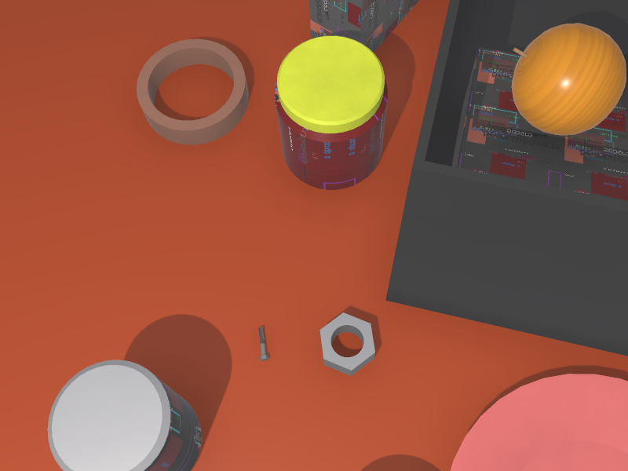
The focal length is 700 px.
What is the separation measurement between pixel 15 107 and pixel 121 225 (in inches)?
6.38

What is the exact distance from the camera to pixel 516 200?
1.154ft

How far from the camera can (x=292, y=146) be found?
1.779 feet

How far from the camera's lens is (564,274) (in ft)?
1.38

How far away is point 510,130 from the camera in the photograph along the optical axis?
50.6 centimetres

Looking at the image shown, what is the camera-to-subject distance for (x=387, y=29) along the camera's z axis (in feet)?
2.09

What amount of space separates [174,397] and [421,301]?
0.20 metres

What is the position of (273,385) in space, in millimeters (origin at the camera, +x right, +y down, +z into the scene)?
(-31, 114, 528)

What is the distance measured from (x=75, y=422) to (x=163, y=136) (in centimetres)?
28.2

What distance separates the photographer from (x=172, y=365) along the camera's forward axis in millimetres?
537

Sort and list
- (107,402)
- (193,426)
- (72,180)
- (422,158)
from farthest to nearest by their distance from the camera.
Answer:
1. (72,180)
2. (193,426)
3. (107,402)
4. (422,158)

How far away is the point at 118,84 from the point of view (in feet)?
2.10

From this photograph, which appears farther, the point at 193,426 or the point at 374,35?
the point at 374,35

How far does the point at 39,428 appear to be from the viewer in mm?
522

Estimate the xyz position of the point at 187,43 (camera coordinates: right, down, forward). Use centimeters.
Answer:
(-11.4, -17.2, 62.5)

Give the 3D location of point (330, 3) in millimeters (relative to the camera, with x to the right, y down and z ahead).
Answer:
(14, -194, 581)

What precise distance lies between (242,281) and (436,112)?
226 mm

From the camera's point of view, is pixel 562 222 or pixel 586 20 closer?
pixel 562 222

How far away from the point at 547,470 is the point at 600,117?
0.816 feet

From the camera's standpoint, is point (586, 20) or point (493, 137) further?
point (586, 20)

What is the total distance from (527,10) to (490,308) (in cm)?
30.9

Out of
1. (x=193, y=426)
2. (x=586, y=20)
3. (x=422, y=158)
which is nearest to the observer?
(x=422, y=158)

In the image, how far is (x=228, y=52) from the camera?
620mm
